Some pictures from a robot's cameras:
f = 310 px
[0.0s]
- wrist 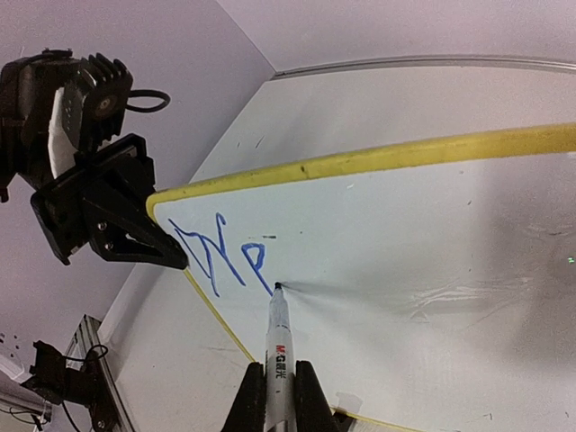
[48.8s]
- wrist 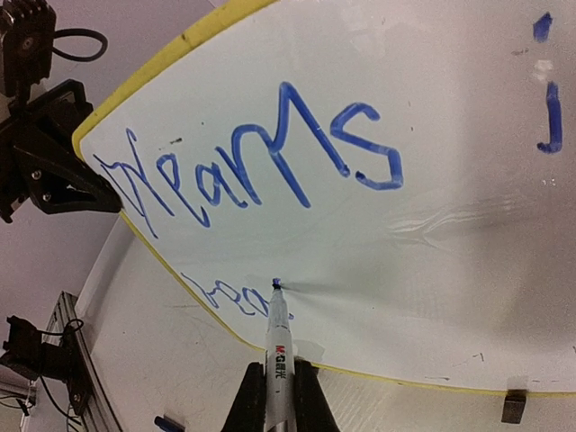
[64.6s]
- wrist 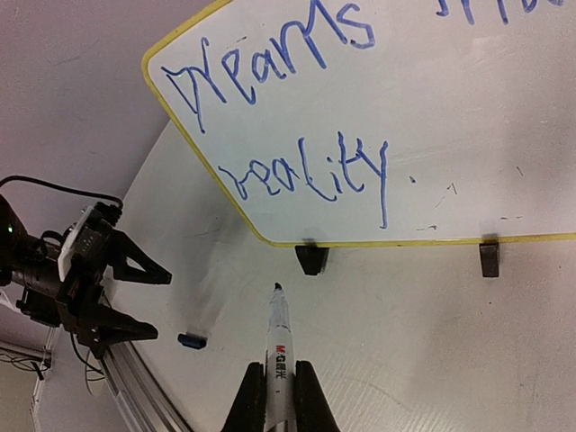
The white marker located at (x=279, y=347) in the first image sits 10.1 cm from the camera.
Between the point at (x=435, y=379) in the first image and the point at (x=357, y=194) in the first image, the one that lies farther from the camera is the point at (x=435, y=379) in the first image.
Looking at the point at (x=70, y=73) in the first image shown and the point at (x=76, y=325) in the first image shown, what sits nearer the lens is the point at (x=70, y=73) in the first image shown.
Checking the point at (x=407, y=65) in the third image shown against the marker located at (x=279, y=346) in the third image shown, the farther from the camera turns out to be the point at (x=407, y=65) in the third image shown.
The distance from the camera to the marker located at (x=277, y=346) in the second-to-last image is 10.6 cm.
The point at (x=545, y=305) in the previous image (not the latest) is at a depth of 8.0 cm.
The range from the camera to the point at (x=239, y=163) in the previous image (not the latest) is 10.0 cm.
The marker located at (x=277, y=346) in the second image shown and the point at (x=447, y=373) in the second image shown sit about 11.0 cm from each other.
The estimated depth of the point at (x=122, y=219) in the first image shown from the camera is 17.6 cm.
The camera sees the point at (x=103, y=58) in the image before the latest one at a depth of 50.5 cm.
